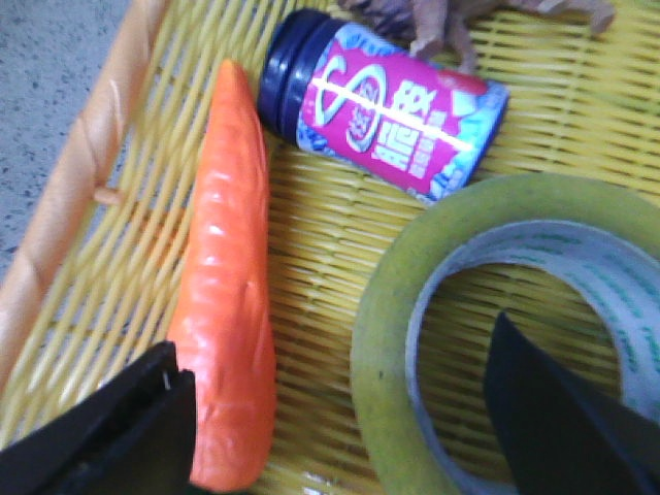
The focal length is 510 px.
1. If a card slides sideways across the lens and the tape seen at (585, 231) is still visible after the small can seen at (344, 93) is hidden, which side did the card come from, left or right?
left
2. To keep a tool well away from the small can seen at (344, 93), on which side of the tape seen at (585, 231) should it wait, right or left in the image?
right
